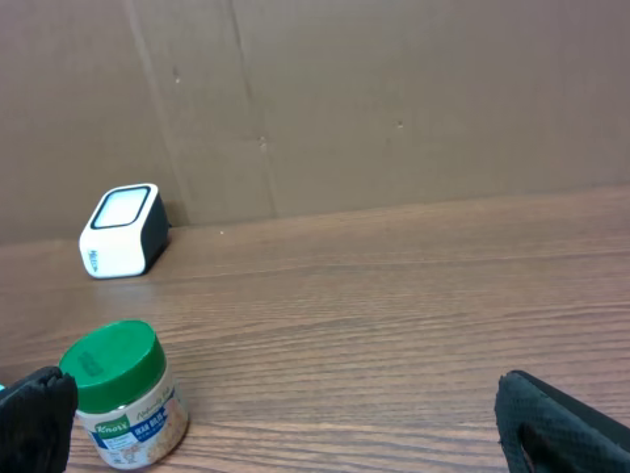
**In the actual world, the point at x=160, y=149 is how far from the point at x=353, y=426, in m? Digits only.**
0.502

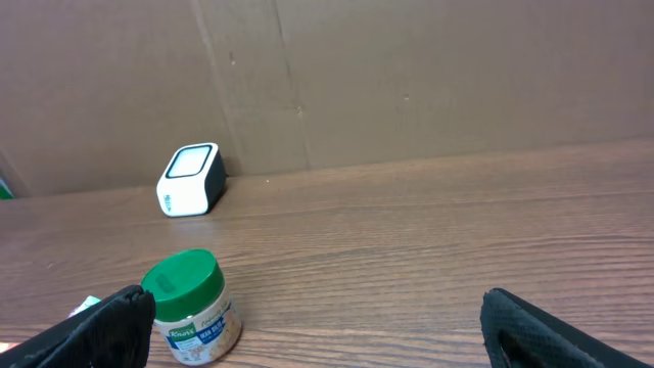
**In the actual world, the point at x=38, y=305 is how far from the point at x=608, y=110, in m? Digits only.**
0.875

